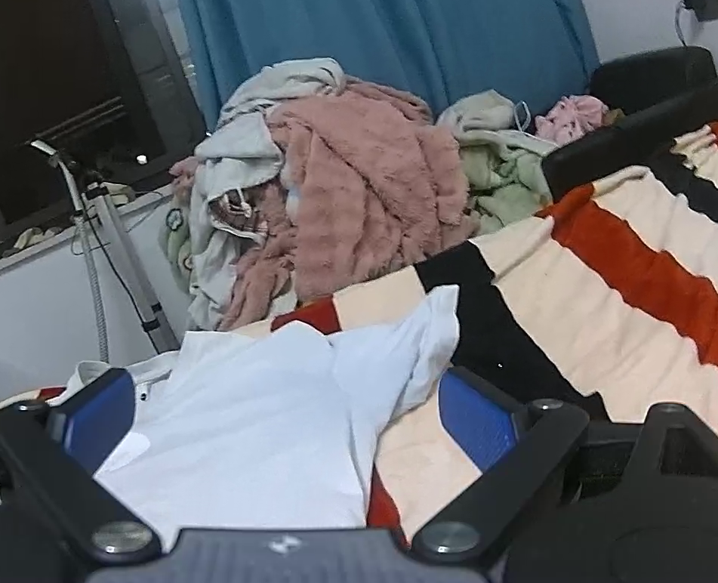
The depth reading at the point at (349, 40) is 1.69 metres.
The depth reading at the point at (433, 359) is 0.54 metres.
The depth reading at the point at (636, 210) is 0.66 metres.
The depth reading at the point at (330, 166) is 1.23 metres.
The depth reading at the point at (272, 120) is 1.30 metres.
